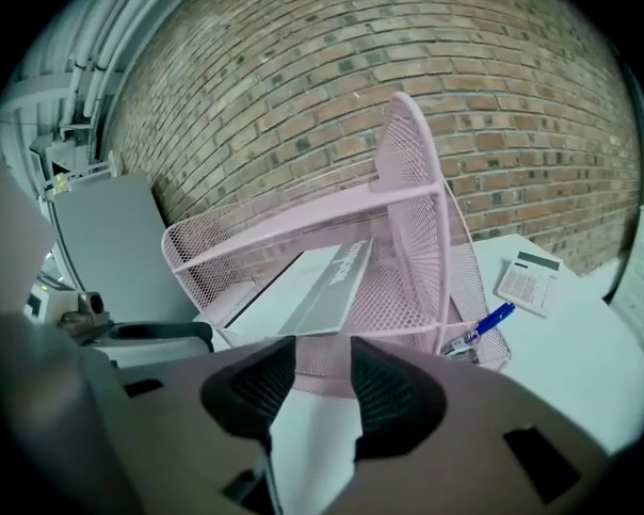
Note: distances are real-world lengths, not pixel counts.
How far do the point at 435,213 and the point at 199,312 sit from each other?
102.3 centimetres

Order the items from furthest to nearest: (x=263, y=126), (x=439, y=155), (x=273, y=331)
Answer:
(x=263, y=126), (x=439, y=155), (x=273, y=331)

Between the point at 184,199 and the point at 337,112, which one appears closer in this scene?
the point at 337,112

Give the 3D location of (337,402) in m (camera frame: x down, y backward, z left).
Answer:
(0.203, -0.179, -0.021)

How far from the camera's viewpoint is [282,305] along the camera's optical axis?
0.141 meters

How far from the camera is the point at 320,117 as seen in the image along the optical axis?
0.360 m

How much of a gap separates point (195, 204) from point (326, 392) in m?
0.817

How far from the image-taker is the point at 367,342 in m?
0.082

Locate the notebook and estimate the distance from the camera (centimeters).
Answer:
[318, 288], 14.6 centimeters

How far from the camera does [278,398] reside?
0.075 metres

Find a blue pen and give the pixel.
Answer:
(488, 322)

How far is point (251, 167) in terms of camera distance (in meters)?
0.469

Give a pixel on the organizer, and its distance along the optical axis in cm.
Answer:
(409,192), 5.6 cm

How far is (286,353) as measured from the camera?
0.086m

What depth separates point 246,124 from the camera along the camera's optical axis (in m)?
0.402

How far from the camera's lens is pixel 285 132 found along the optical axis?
398 millimetres

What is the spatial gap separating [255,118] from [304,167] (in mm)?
235

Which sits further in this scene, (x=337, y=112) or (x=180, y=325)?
(x=337, y=112)

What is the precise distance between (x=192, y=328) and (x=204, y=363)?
123 millimetres

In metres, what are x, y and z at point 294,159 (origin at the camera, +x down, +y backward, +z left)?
(-0.289, -0.430, 0.080)
